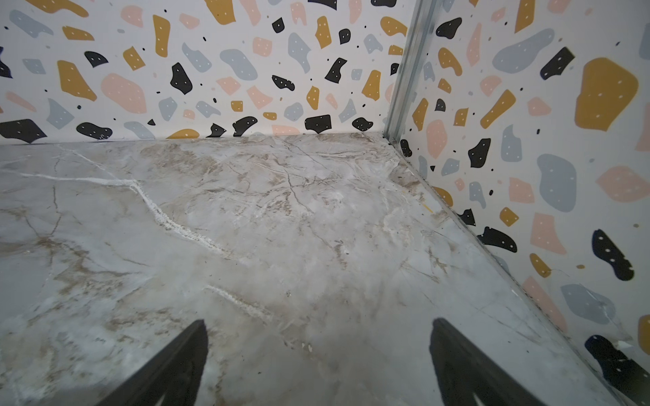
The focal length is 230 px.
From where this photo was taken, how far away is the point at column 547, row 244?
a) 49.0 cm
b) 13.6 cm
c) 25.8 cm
c

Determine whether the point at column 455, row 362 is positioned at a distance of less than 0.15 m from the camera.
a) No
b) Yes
b

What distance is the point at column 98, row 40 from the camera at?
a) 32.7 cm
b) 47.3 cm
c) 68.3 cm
a

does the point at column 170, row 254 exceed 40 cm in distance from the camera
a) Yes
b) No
b

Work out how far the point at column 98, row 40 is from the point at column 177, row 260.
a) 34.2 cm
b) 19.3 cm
a

